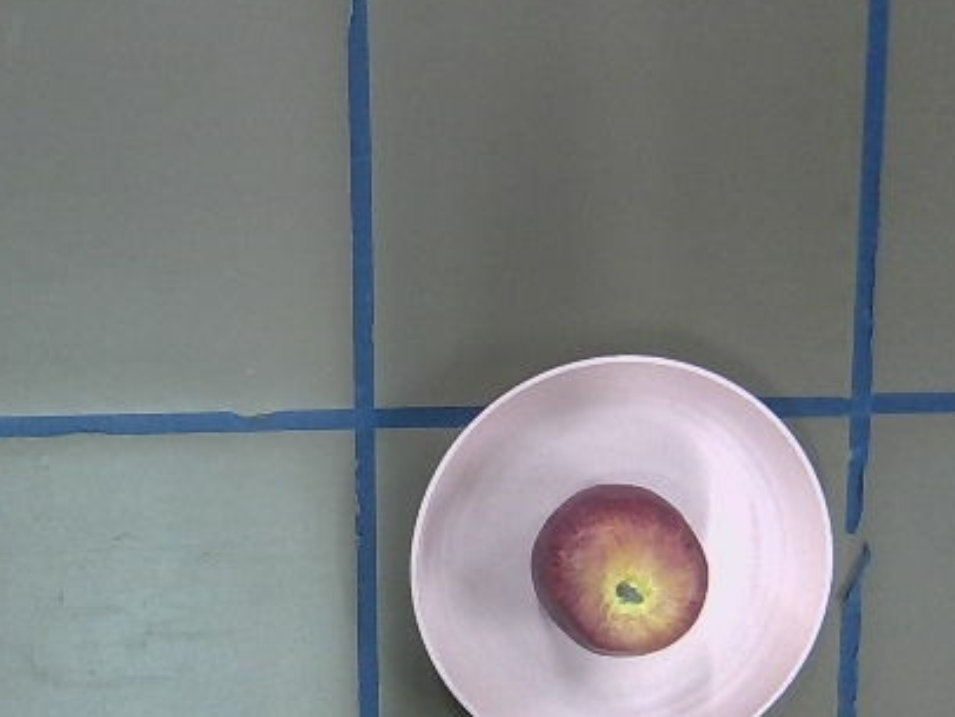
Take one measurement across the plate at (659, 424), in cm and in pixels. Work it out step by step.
Actual span ≈ 19.4 cm
Endpoints: (412, 563), (831, 563)
Span in pixels = 831 - 412 = 419 px
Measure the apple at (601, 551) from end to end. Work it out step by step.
Actual span ≈ 7.4 cm
Endpoints: (558, 508), (683, 633)
Span in pixels = √((683 - 558)² + (633 - 508)²) = 177 px
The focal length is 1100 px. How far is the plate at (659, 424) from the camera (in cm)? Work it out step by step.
Distance = focal length × actual span / span in pixels = 1100 × 19.4 / 419 = 50.9 cm
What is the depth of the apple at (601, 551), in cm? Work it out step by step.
Distance = focal length × actual span / span in pixels = 1100 × 7.4 / 177 = 46.0 cm
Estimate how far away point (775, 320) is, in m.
0.521
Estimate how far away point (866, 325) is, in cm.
52.2
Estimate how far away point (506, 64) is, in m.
0.504
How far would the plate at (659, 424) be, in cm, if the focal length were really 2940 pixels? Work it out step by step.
Distance = focal length × actual span / span in pixels = 2940 × 19.4 / 419 = 136.1 cm
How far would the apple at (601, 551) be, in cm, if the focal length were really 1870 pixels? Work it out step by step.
Distance = focal length × actual span / span in pixels = 1870 × 7.4 / 177 = 78.2 cm
